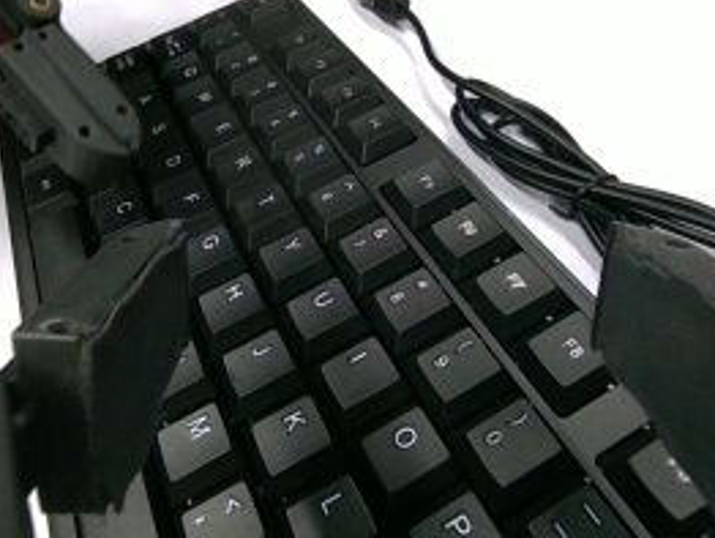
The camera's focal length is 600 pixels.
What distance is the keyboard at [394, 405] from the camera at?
5.0 in
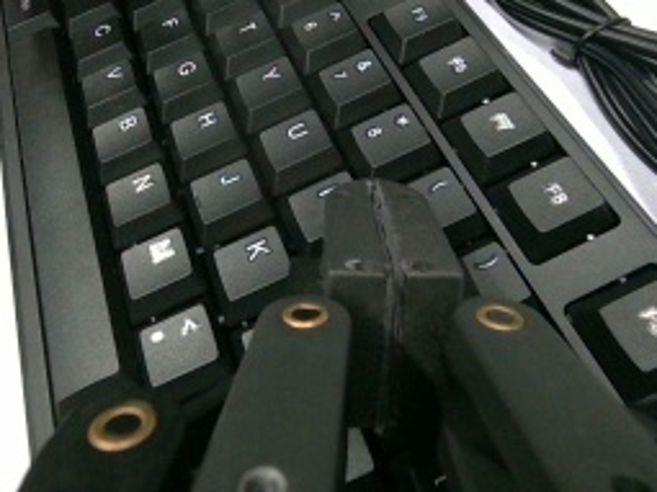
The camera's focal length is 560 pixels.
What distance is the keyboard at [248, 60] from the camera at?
5.7 in
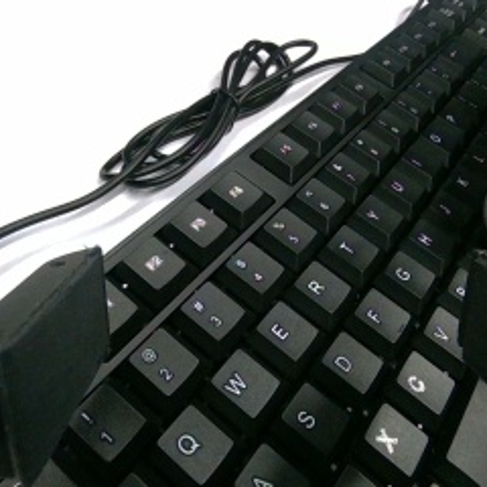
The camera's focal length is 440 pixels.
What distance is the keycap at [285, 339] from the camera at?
4.8 in
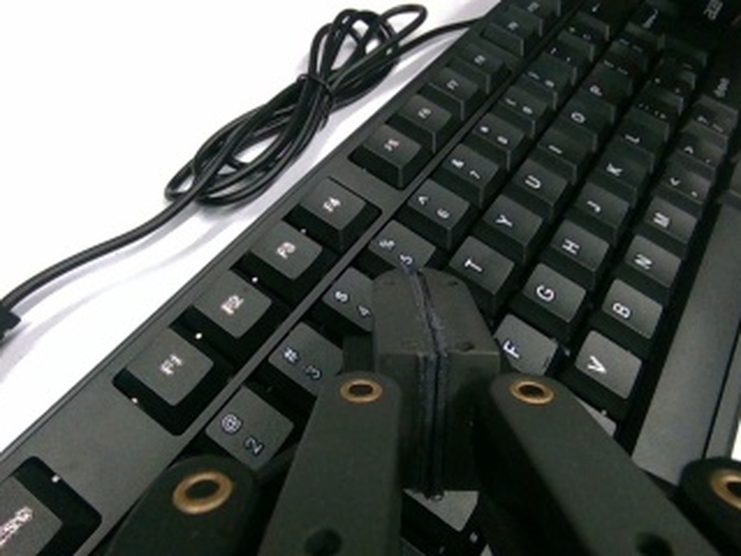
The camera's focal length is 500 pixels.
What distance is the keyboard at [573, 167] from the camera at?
6.1 in
